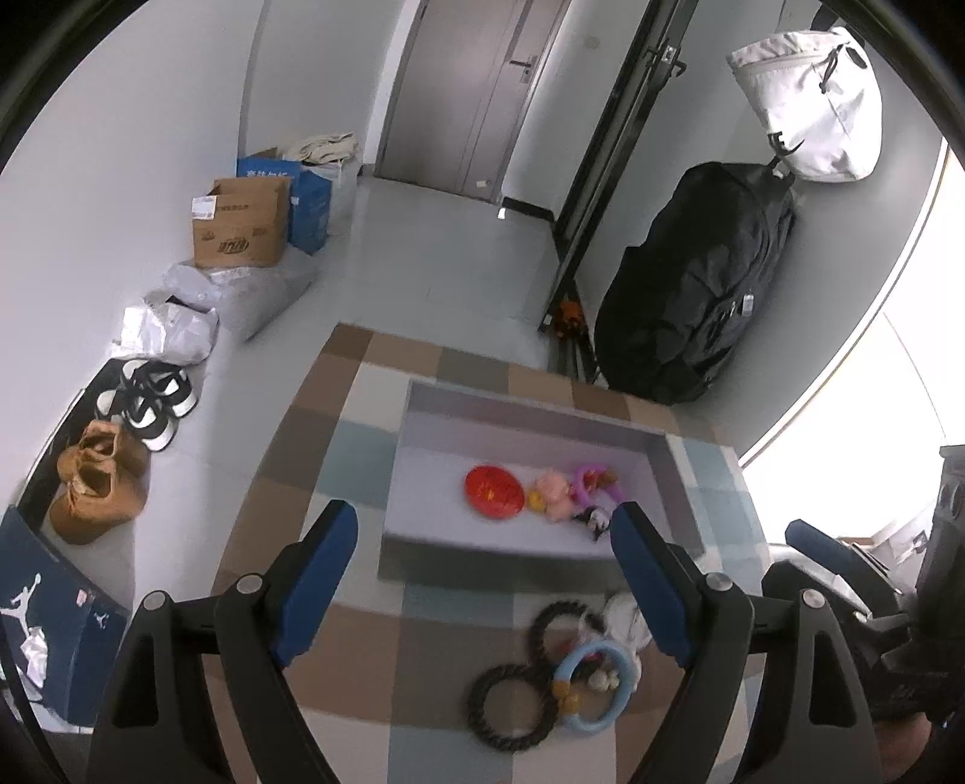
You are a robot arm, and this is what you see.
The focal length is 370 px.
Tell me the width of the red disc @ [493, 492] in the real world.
4.2 centimetres.
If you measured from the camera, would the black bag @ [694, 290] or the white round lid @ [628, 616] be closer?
The white round lid.
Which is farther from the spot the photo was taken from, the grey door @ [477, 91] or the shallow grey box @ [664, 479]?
The grey door.
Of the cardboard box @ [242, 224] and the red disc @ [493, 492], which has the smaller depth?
The red disc.
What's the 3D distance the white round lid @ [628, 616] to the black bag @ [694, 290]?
43.3 centimetres.
